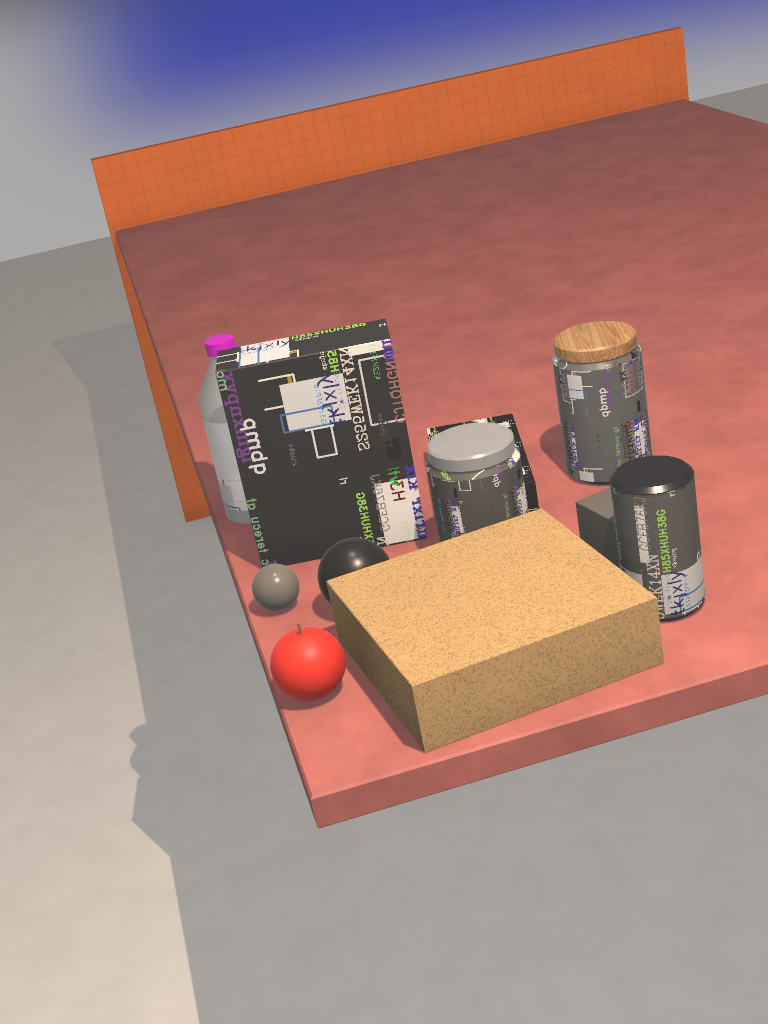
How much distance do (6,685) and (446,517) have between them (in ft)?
4.964

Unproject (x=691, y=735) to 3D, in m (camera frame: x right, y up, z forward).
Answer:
(0.445, -0.324, 2.083)

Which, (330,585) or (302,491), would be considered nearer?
(330,585)

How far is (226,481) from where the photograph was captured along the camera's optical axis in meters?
1.463

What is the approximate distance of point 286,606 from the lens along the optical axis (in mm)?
1283

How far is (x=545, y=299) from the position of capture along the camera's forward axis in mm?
1956

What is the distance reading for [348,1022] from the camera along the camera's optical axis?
1.699m

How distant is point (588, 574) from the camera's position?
44.72 inches

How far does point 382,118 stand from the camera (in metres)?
2.830

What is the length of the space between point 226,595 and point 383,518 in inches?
55.39

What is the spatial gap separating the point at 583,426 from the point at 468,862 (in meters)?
0.770

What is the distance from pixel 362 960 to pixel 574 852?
319 millimetres

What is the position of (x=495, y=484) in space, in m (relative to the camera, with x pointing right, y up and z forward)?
(0.097, 0.024, 1.250)

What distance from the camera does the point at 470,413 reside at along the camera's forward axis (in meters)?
1.638

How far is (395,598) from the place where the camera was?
3.792 feet

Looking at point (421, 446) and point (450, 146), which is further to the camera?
point (450, 146)

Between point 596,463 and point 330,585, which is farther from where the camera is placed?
point 596,463
